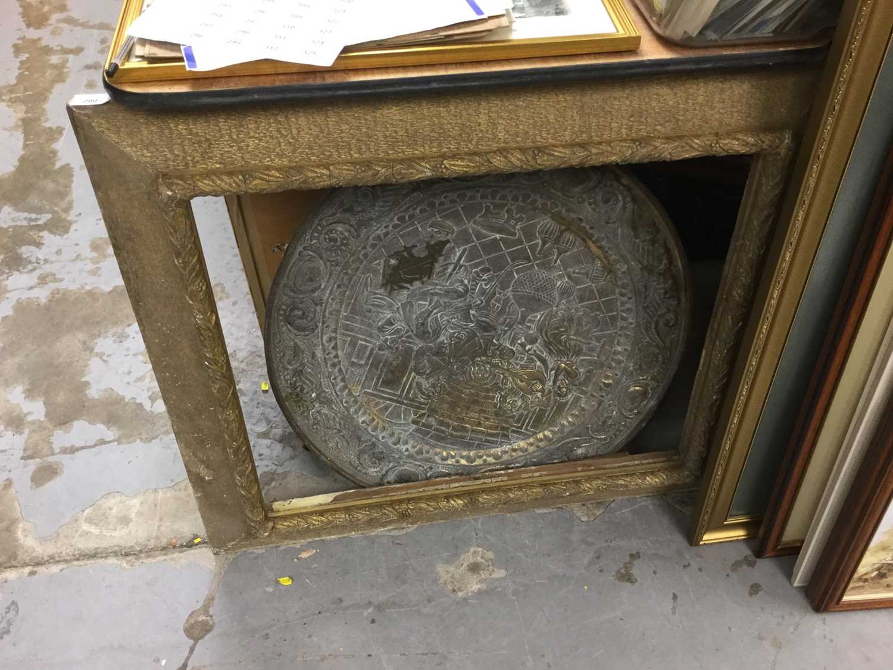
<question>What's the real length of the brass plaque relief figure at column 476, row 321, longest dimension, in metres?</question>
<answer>0.57 m</answer>
